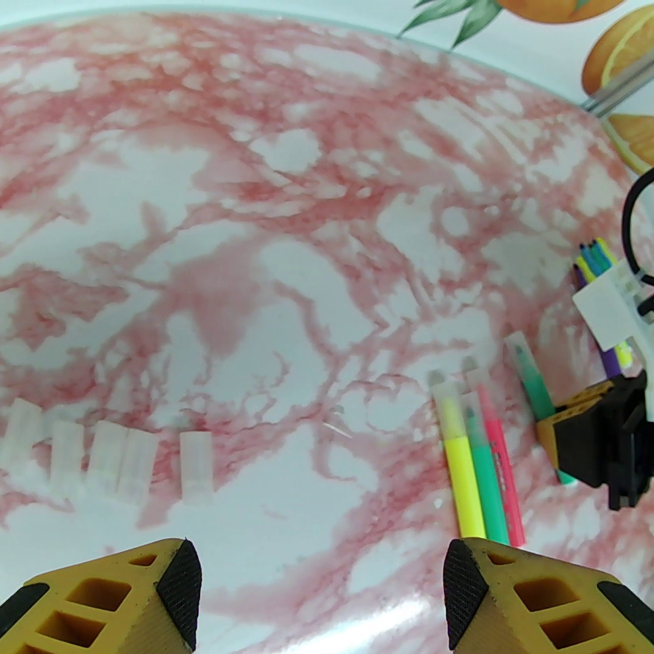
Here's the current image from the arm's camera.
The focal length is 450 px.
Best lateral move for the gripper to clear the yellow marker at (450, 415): left.
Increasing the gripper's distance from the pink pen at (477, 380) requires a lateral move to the left.
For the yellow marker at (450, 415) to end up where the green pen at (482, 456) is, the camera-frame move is 2.3 centimetres to the right, 2.7 centimetres down and 0.0 centimetres back.
